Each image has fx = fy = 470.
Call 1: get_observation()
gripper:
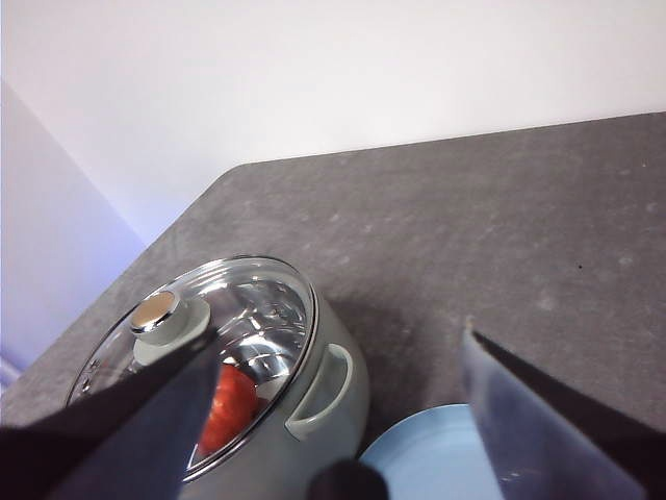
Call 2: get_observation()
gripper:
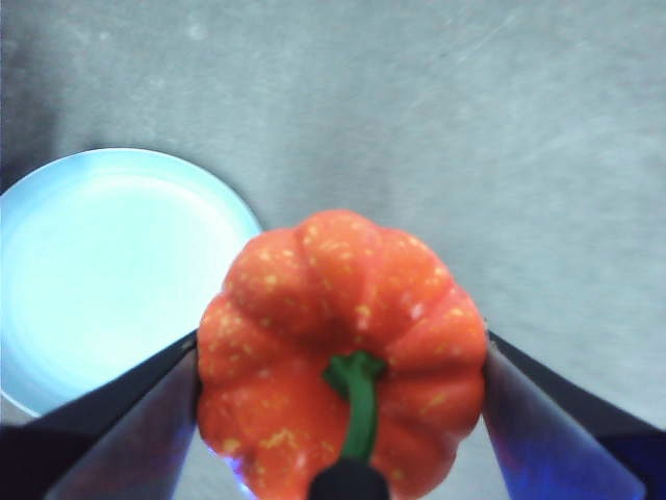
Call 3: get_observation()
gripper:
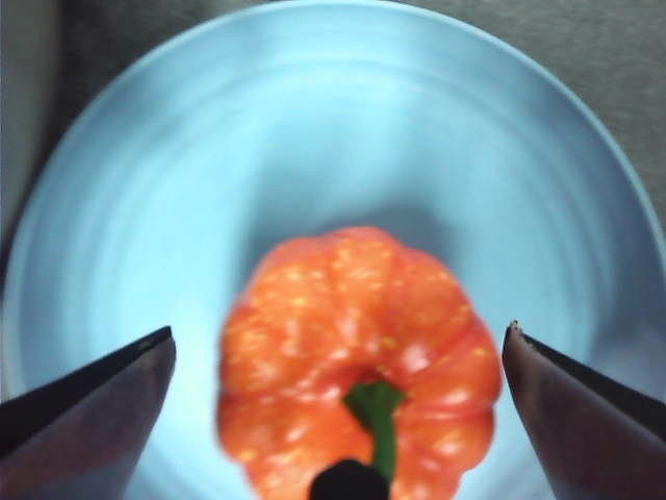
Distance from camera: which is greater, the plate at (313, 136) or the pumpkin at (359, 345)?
plate
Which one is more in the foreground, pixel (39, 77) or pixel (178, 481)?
pixel (39, 77)
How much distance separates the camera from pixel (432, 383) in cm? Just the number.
11.0
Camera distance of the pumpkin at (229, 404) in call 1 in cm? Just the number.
40.6
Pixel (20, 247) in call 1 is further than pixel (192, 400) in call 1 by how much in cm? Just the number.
118.1
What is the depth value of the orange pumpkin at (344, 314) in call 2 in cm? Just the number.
10.9
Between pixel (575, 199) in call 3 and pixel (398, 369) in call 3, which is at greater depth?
pixel (575, 199) in call 3
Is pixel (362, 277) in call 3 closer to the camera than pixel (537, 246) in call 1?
Yes
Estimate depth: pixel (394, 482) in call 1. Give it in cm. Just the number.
38.8
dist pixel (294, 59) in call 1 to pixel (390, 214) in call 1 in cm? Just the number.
33.9
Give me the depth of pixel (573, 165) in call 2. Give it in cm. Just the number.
53.9
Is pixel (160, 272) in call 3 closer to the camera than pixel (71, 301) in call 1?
Yes
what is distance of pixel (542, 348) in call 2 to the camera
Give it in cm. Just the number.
46.2
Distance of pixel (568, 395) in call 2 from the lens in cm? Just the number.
9.6
